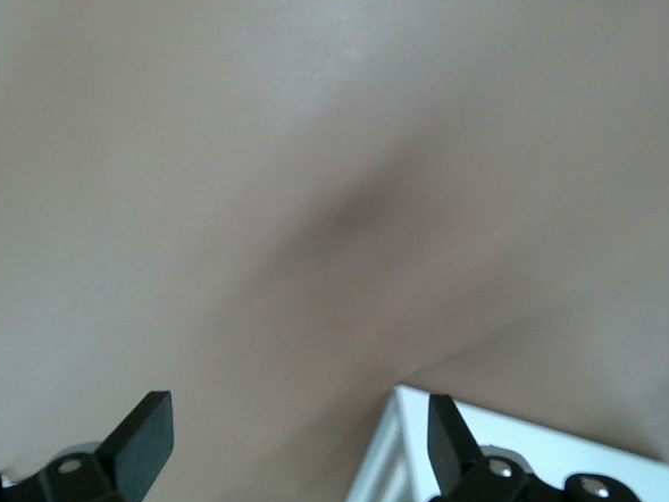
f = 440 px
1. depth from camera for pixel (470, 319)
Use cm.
45.4cm
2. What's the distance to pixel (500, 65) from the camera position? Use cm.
36.7cm
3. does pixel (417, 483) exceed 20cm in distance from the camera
Yes
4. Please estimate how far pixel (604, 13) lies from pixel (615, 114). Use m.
0.082m
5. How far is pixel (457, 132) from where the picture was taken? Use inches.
15.2in
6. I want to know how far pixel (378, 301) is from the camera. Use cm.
44.9cm
